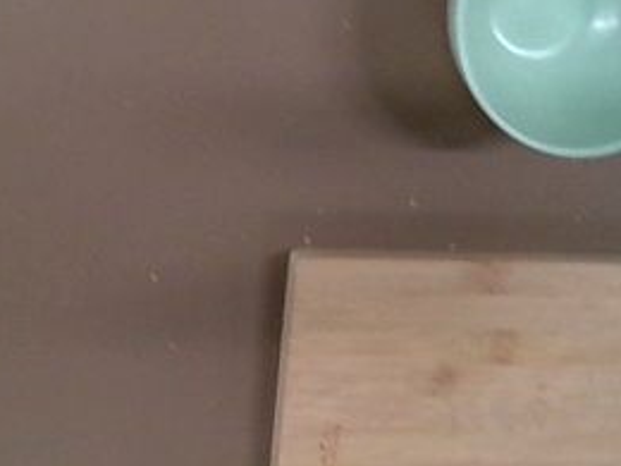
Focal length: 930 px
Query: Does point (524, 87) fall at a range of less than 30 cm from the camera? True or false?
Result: false
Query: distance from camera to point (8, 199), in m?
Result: 0.414 m
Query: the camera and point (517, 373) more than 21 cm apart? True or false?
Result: true
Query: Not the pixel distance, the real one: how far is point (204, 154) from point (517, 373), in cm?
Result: 19.3 cm
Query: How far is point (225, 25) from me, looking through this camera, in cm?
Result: 41.1 cm
